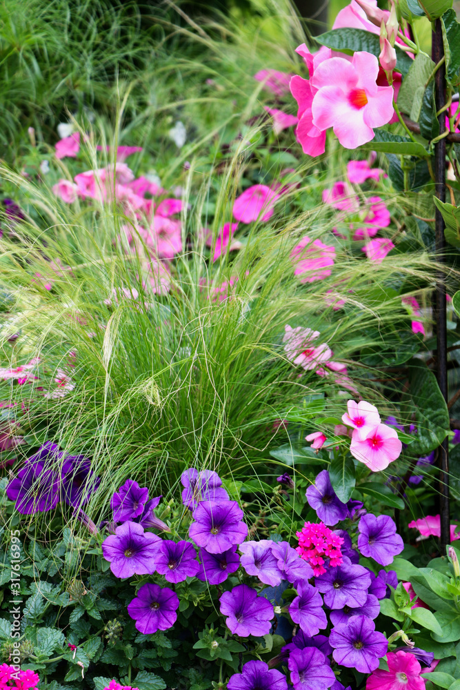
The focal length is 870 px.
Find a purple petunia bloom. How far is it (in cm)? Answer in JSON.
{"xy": [37, 481], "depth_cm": 72.2}
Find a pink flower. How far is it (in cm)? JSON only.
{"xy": [350, 99], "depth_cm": 75.9}
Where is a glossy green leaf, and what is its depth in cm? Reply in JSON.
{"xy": [361, 43], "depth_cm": 81.3}
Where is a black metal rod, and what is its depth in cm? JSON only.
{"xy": [441, 276], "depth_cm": 83.4}
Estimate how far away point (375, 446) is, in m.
0.727
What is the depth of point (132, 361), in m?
0.824
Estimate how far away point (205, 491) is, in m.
0.700
